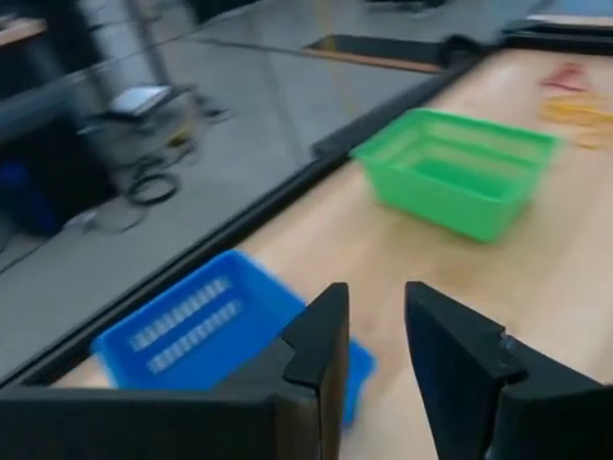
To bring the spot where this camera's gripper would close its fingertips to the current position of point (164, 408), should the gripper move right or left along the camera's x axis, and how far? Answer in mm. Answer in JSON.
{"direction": "left", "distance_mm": 30}

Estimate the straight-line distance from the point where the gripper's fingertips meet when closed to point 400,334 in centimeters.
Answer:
20.3

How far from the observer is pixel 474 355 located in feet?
0.211

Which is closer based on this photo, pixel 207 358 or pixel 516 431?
pixel 516 431

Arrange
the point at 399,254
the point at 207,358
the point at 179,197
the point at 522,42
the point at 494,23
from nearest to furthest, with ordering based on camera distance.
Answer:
the point at 207,358
the point at 399,254
the point at 522,42
the point at 179,197
the point at 494,23

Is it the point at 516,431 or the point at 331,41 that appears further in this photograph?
the point at 331,41

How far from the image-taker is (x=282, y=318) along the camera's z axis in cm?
30.1

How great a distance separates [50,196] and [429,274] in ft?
7.349

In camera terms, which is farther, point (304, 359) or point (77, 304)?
point (77, 304)

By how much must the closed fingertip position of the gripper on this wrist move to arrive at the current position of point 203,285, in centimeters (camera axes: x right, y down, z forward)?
(-9.3, 2.1, 20.3)

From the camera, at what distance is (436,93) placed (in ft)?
1.901

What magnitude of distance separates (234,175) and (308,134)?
514 millimetres

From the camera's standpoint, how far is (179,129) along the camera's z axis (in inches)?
112.88

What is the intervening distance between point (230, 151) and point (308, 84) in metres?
0.959

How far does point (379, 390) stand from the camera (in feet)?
0.877

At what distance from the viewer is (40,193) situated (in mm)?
2072

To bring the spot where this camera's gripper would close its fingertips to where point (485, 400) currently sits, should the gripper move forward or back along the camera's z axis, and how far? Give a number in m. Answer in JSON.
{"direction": "back", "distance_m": 0.048}

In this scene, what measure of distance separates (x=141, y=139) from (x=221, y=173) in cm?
91.5

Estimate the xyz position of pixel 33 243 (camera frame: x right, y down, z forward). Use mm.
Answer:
(-1334, 67, 2114)

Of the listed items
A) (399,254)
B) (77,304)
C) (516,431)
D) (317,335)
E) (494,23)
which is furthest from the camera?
(494,23)

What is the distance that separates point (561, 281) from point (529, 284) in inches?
0.91

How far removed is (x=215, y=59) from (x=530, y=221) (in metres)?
4.082

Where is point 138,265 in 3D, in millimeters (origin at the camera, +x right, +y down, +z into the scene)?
(-709, 150, 1805)

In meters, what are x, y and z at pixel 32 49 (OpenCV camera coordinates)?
(-1.356, -0.897, 2.146)

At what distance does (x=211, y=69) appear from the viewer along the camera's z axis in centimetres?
378.2

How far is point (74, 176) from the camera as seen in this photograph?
7.118ft

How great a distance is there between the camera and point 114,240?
6.516 feet
